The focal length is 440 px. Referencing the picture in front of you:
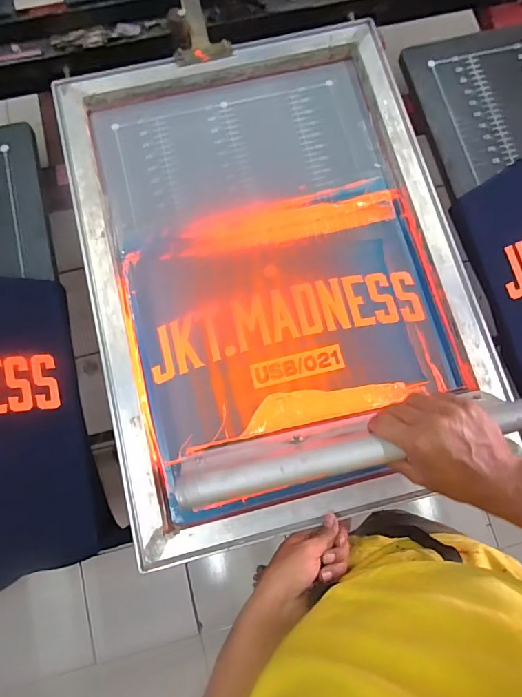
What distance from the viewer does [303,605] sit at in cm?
41.4

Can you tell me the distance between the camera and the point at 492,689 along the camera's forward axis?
0.730 ft

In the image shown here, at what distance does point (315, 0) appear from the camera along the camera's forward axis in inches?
28.93

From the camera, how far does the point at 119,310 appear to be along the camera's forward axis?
1.823 ft

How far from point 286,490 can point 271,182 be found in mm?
411

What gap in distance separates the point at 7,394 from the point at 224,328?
0.28 m

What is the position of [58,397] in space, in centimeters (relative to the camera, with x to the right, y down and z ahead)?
(-25.2, 6.5, 55.0)

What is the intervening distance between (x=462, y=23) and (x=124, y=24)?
0.54 metres

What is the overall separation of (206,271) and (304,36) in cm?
37.6

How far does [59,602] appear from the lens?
45.78 inches

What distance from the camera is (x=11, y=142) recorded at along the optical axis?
65.1 centimetres

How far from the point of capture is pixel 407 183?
1.982ft

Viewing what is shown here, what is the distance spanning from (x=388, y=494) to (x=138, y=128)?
0.60 meters

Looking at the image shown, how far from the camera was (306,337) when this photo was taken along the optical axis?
56.5cm

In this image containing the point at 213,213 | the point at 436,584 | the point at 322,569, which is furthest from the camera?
the point at 213,213

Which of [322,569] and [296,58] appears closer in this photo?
[322,569]

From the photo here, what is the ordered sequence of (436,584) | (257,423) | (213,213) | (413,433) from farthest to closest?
(213,213), (257,423), (413,433), (436,584)

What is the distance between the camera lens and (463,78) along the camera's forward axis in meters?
0.68

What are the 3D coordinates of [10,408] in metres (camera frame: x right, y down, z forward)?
(-0.306, 0.077, 0.539)

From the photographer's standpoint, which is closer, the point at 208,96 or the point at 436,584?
the point at 436,584

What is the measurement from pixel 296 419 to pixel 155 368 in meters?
0.19

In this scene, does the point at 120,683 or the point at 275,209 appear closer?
the point at 275,209

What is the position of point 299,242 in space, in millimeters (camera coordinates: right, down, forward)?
(51, -135, 593)
